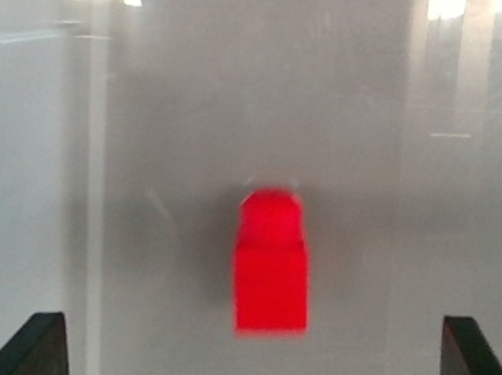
<question>Along whichever side is longest, how long is the red block at pixel (273, 262) (cm)? Tell me briefly.</question>
<answer>Probably 6.2 centimeters.</answer>
<question>will need to grip the red block at pixel (273, 262), how wide is it
Answer in cm. Tell me briefly.</question>
<answer>Around 3.1 centimeters, I'd say.</answer>
<question>Please tell me the depth of the red block at pixel (273, 262) as seen from the camera. Answer in cm. Tell me briefly.</question>
<answer>Somewhere near 26.4 centimeters.</answer>
